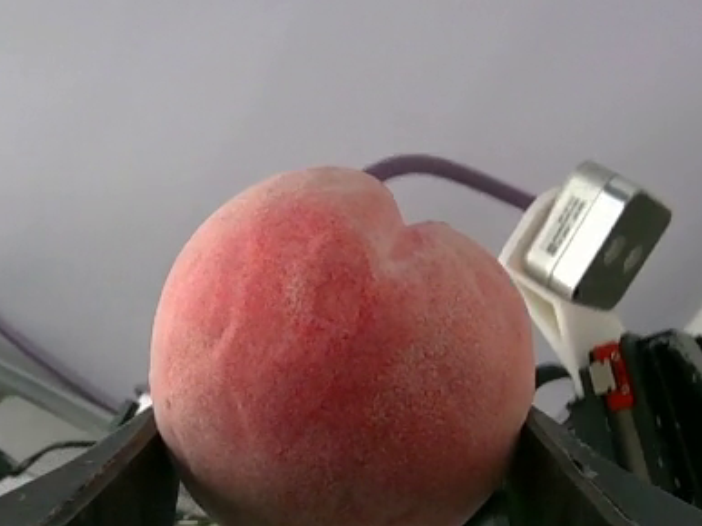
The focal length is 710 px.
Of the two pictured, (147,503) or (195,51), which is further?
(195,51)

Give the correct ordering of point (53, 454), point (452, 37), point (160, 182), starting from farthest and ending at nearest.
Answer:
point (53, 454) → point (160, 182) → point (452, 37)

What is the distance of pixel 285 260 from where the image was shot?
105 mm

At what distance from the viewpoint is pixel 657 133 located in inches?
26.26

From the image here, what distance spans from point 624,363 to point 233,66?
539mm

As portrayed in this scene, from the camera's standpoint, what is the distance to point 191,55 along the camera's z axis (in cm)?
66.6

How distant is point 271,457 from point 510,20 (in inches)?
24.20

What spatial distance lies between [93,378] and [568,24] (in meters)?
0.600

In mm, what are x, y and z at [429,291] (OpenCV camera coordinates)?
(12, 4, 108)

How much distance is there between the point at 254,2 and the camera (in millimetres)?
649

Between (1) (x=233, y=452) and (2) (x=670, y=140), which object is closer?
(1) (x=233, y=452)

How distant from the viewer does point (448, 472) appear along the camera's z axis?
4.18 inches

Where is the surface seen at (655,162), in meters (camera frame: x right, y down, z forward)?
(0.289, -0.095, 0.675)

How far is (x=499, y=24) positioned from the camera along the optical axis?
2.121ft

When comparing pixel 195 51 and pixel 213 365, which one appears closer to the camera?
pixel 213 365

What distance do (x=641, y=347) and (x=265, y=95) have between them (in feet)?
1.719

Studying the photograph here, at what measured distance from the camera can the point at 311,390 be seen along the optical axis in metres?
0.100

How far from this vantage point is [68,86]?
680mm

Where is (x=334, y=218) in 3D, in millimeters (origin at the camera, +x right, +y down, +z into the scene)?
(-2, -7, 110)

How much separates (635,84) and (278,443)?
0.646 meters

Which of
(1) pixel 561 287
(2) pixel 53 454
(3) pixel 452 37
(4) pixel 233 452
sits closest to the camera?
(4) pixel 233 452

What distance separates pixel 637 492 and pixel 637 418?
0.383 feet

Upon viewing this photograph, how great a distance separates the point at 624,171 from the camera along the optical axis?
2.233 feet
